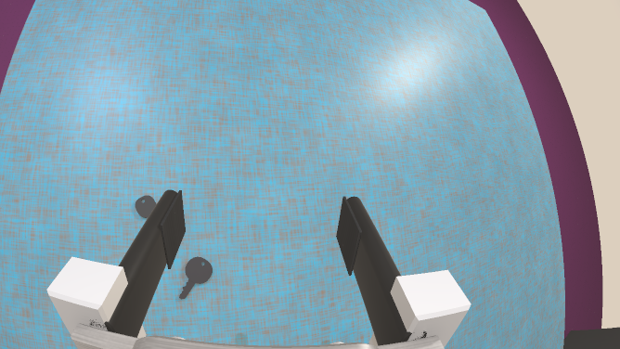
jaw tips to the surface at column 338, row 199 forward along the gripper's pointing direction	19.9 centimetres.
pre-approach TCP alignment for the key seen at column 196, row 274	Left by 6.9 centimetres and down by 13.8 centimetres.
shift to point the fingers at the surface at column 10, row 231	Left by 27.0 centimetres and down by 8.7 centimetres.
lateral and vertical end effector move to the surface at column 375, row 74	Right by 17.4 centimetres and up by 3.4 centimetres.
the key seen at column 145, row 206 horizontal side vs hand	Left.
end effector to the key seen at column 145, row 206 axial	13.3 centimetres.
